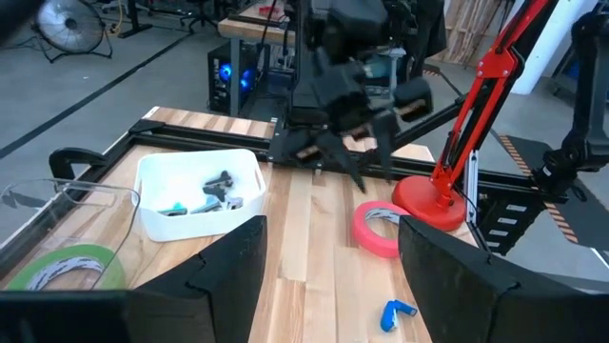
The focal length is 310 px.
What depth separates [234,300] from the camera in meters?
0.07

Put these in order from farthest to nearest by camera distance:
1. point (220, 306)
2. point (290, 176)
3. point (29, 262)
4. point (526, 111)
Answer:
point (526, 111), point (290, 176), point (29, 262), point (220, 306)

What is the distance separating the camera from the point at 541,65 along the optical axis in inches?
150.04

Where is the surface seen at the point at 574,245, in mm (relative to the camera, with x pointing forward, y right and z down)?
(1904, 1673, 442)

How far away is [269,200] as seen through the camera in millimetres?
594

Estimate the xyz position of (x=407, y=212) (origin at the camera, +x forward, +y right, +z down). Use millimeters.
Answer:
(589, 194, 73)

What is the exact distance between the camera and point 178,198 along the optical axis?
558mm

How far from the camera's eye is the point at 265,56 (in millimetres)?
2816

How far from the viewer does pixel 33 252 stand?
17.25 inches

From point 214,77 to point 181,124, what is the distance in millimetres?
1835

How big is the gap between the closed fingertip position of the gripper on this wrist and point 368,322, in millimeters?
369

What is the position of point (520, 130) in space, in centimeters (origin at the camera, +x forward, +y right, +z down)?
(318.4, 222.7, -46.4)

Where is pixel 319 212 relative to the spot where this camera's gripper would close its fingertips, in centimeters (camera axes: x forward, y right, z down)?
(47.6, 1.4, 5.4)

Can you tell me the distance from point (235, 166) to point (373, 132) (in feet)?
1.01

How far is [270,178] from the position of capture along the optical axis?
2.131ft

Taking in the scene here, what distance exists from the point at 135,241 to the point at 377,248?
387mm

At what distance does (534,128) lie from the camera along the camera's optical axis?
3.29 meters

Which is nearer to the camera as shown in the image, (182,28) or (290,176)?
(290,176)

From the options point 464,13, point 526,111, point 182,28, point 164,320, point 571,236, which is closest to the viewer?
point 164,320

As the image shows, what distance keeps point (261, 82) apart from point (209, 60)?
488mm

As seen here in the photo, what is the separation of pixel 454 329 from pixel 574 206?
292.4cm

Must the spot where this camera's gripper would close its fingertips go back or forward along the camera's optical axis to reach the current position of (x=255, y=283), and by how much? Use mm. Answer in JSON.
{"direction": "back", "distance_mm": 21}

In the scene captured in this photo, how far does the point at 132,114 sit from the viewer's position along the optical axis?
246.3cm

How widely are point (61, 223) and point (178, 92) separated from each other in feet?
8.77

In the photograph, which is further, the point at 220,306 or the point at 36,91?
the point at 36,91

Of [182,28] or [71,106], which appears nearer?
[71,106]

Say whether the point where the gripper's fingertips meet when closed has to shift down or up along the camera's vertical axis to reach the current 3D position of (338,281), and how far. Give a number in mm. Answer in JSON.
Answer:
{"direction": "down", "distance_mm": 144}
